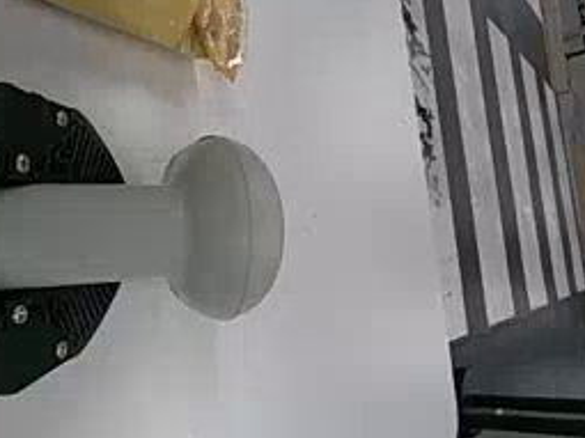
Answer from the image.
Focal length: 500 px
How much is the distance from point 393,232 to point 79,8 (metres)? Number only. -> 0.306
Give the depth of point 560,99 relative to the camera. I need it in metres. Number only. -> 5.948
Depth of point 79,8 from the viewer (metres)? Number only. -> 0.210
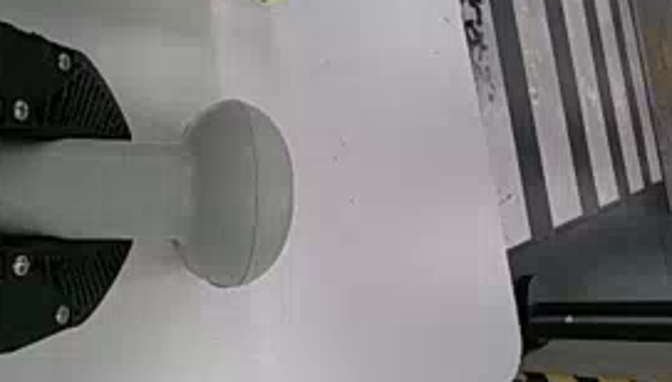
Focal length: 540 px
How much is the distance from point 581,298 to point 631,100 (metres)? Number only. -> 2.558
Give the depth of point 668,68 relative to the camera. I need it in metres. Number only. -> 6.139
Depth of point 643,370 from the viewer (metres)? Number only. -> 2.028
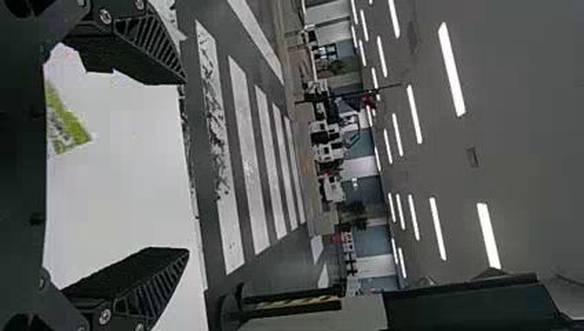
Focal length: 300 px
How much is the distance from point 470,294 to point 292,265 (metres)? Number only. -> 3.564
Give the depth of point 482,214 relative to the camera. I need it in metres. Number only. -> 3.735
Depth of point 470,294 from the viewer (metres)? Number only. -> 1.389
